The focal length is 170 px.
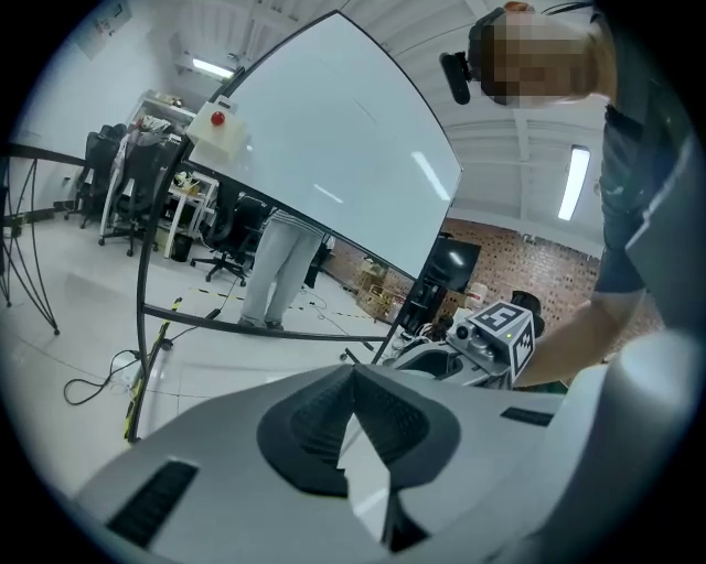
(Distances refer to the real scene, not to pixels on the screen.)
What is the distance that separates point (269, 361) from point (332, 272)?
5239mm

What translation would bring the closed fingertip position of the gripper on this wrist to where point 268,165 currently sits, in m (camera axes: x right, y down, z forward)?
(-0.298, -0.429, 0.345)

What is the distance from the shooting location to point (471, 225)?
3.370m

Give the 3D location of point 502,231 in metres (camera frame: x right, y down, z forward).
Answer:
(3.185, -1.006, 2.850)

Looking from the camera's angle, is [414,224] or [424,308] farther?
[424,308]

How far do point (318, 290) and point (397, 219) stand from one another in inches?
119.32

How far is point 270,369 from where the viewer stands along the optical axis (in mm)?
1029

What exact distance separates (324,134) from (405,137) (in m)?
0.500

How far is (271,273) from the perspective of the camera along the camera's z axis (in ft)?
3.960

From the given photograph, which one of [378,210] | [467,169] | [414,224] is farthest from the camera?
[467,169]

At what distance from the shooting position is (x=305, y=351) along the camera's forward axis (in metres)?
1.433

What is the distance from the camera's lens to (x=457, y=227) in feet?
11.841

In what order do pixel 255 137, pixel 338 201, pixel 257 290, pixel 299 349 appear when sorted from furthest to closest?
pixel 299 349 → pixel 257 290 → pixel 338 201 → pixel 255 137

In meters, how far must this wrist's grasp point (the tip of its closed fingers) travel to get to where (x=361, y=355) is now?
1.964

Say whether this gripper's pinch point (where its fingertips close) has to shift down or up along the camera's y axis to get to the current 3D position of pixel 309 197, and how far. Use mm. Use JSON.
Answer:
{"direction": "up", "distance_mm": 357}

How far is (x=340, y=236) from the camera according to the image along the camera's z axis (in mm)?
717

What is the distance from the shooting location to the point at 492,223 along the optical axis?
3.018 meters

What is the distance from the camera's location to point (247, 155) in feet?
1.322

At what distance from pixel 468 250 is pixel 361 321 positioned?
7.552ft

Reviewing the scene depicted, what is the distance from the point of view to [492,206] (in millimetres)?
3058

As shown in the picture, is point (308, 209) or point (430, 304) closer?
point (308, 209)

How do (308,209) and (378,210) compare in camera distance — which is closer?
(308,209)

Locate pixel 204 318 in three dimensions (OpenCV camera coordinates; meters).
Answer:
(-0.562, 0.153, 0.484)

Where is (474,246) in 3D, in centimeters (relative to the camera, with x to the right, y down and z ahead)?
(201.8, -54.1, 244.2)

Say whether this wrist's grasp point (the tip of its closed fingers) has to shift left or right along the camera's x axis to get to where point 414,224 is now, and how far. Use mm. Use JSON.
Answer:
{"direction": "right", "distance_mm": 362}

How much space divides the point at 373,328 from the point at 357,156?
2.770 metres

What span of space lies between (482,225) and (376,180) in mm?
3812
